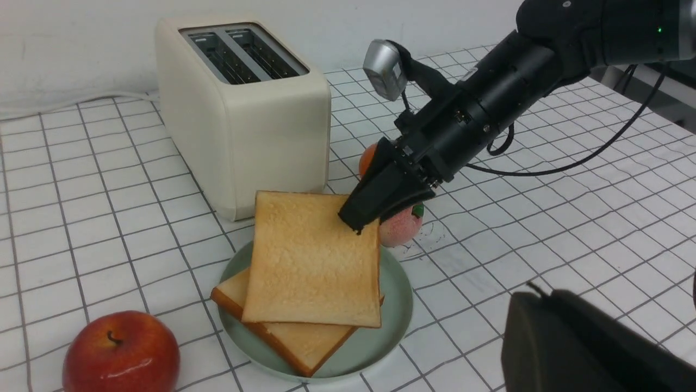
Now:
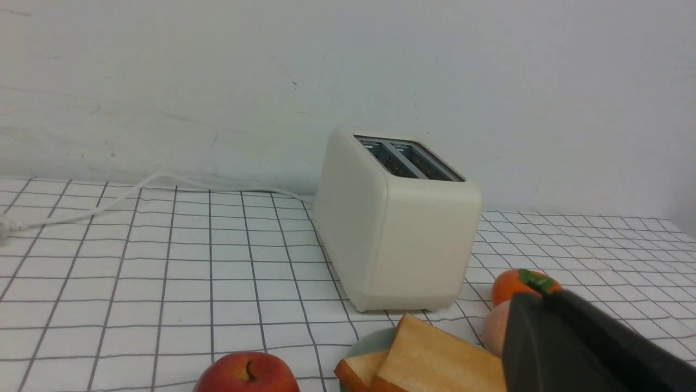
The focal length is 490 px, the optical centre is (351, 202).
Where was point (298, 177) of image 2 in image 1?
[141, 73]
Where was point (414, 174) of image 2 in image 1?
[253, 73]
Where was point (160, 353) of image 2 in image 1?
[27, 322]
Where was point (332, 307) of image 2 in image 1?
[203, 223]
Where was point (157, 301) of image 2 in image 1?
[11, 265]
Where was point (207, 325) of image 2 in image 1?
[73, 278]
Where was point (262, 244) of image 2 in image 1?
[114, 167]
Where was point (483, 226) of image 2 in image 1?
[351, 88]
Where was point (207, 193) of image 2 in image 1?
[38, 115]
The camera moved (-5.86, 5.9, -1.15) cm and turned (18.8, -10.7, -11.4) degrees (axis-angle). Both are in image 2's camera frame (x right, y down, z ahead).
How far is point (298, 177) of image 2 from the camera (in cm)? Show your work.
In image 1: (141, 73)
Lens distortion: small
Corrected for the turn = (141, 73) rotated by (-18.8, 10.7, 11.4) degrees = (260, 212)
Parallax in x = 260 - 298 = -38 px
Pixels from centre = 260 - 351 = -91 px
Depth = (focal length × move right - pixels from centre × move ahead) / parallax = (490 × (-5.86) - (-91) × (-1.15)) / (-38) = (-2871.4 - 104.65) / (-38) = -2976.05 / (-38) = 78.3 cm
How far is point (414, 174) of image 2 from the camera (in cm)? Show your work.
In image 1: (253, 73)
Lens distortion: small
Corrected for the turn = (253, 73) rotated by (-18.8, 10.7, 11.4) degrees = (358, 230)
Parallax in x = 358 - 414 = -56 px
Pixels from centre = 358 - 351 = 7 px
Depth = (focal length × move right - pixels from centre × move ahead) / parallax = (490 × (-5.86) - 7 × (-1.15)) / (-56) = (-2871.4 - (-8.05)) / (-56) = -2863.35 / (-56) = 51.1 cm
